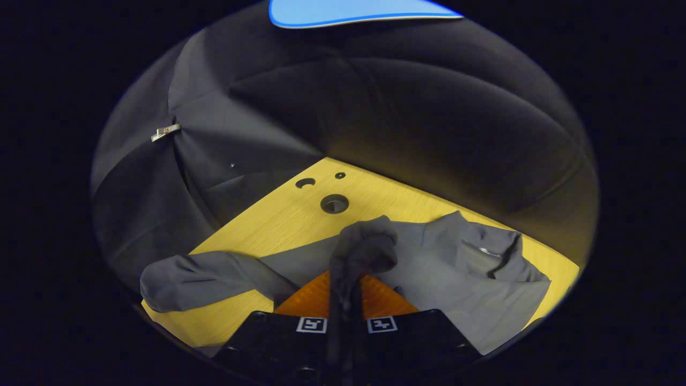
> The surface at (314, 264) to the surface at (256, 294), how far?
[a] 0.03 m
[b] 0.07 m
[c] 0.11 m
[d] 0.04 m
c
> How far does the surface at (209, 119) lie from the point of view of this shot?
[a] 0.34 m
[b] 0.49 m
a
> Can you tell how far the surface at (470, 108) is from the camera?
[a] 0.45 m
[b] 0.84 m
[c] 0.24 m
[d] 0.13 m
d
